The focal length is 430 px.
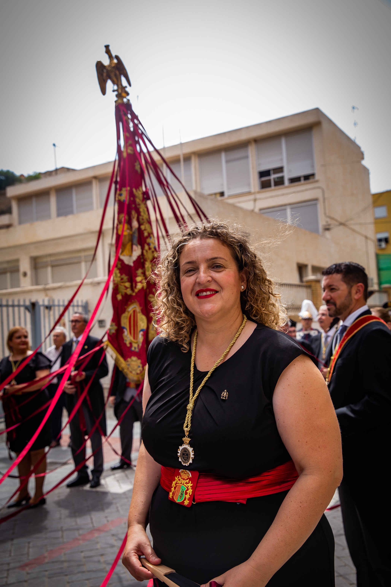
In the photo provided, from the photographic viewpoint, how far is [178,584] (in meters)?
1.43

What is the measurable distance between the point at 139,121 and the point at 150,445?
259 cm

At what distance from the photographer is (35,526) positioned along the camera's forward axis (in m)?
4.13

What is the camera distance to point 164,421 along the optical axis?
165 centimetres

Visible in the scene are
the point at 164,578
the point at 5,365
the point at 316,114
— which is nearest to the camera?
the point at 164,578

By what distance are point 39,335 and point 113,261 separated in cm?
704

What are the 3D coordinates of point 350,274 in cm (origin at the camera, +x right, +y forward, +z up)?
(106, 292, 13)

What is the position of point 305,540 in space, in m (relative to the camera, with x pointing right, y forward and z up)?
(0.37, 1.41, -0.82)

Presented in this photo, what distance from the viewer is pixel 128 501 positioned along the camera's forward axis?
15.4 ft

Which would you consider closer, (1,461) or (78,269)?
(1,461)

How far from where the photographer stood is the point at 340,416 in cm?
243

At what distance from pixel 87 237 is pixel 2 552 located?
15.3 m

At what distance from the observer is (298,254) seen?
15.9 metres

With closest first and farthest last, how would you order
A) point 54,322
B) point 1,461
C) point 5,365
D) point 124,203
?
point 124,203 < point 5,365 < point 1,461 < point 54,322

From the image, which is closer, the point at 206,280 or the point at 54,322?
the point at 206,280

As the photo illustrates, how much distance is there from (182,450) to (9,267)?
20731 millimetres

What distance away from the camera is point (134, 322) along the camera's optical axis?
11.4 ft

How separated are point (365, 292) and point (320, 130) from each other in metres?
16.5

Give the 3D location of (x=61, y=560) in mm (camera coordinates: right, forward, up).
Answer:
(-1072, 3410, -2139)

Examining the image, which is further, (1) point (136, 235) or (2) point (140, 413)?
(2) point (140, 413)

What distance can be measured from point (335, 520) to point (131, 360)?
2446mm

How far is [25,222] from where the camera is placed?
22.7 meters

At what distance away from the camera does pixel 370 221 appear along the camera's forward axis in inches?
906
